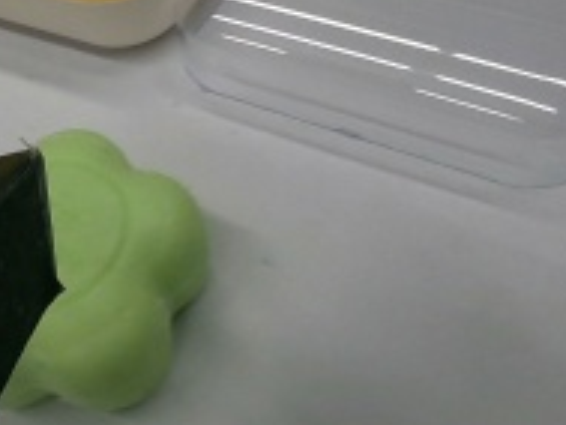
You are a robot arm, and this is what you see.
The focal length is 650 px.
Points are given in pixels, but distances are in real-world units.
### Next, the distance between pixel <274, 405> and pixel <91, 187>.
6.4cm.

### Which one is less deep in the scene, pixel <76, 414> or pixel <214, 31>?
Pixel <76, 414>.

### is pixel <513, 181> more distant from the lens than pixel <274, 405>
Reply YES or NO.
YES.

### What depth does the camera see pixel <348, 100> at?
19.8cm.

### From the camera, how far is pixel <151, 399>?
15.3cm.

